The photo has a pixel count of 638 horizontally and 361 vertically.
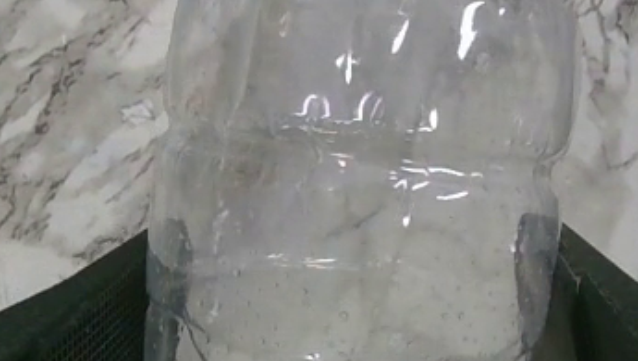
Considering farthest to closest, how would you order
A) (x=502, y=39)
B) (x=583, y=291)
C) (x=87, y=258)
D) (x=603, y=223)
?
(x=603, y=223)
(x=87, y=258)
(x=502, y=39)
(x=583, y=291)

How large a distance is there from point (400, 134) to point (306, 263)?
0.078 ft

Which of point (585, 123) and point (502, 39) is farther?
point (585, 123)

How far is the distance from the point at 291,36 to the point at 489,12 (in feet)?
0.105

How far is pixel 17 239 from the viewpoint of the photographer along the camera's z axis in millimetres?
266

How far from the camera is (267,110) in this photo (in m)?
0.121

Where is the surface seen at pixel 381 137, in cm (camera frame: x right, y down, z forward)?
(1.0, -0.6, 12.0)

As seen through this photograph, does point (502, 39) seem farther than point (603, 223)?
No

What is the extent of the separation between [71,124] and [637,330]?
226mm

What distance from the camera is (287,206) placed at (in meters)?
0.117

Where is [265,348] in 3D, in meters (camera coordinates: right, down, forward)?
(-0.007, 0.024, 0.117)

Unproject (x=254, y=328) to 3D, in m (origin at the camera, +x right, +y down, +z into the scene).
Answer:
(-0.009, 0.021, 0.117)

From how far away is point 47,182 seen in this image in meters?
0.272

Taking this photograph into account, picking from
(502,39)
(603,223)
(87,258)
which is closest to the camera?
(502,39)

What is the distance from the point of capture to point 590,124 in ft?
1.140

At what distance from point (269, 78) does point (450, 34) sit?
0.096ft

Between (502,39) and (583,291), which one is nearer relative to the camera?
(583,291)

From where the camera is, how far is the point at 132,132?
0.284 meters

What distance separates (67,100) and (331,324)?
0.191 meters

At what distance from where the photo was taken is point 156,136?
0.939ft

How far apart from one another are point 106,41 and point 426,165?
0.195m

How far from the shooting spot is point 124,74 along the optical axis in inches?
11.29

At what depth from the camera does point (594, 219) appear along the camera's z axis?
1.110ft
